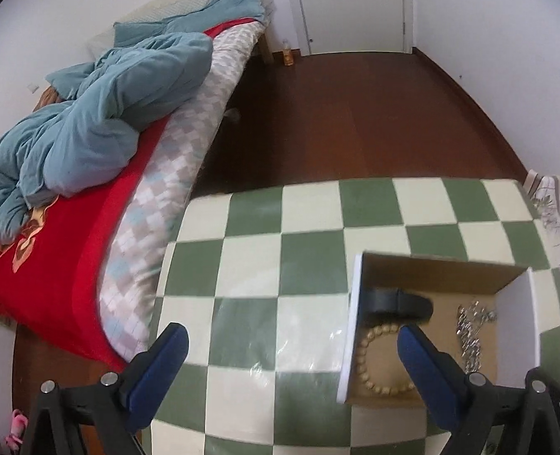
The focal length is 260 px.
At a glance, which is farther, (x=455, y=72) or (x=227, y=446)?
(x=455, y=72)

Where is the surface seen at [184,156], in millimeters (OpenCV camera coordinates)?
(-191, -143, 471)

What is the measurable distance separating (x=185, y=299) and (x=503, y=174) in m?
1.271

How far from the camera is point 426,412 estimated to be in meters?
0.165

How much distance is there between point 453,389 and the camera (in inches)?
2.14

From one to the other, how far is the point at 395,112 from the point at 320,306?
1236 millimetres

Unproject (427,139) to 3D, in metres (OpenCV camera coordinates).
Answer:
(0.663, -0.417, 0.976)

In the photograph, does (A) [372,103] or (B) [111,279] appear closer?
(B) [111,279]

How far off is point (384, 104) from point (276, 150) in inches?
26.08

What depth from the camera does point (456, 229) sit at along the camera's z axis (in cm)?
26.1

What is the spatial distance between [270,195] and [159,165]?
0.817 ft

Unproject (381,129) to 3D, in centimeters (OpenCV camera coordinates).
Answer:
(46.5, -46.9, 106.0)

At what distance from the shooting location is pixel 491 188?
281mm

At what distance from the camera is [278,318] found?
0.254 meters

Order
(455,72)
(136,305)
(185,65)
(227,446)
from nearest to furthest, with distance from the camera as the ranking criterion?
(227,446)
(136,305)
(185,65)
(455,72)

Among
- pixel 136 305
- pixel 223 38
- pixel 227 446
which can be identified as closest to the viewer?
pixel 227 446

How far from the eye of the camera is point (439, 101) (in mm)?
1144

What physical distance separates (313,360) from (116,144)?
1.448ft

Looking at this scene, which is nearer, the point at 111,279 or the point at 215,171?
the point at 111,279

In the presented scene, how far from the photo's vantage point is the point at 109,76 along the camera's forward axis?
11.63 inches

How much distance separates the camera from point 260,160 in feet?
3.553

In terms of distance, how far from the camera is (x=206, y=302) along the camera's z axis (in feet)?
0.924

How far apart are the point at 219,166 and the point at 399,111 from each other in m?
0.945
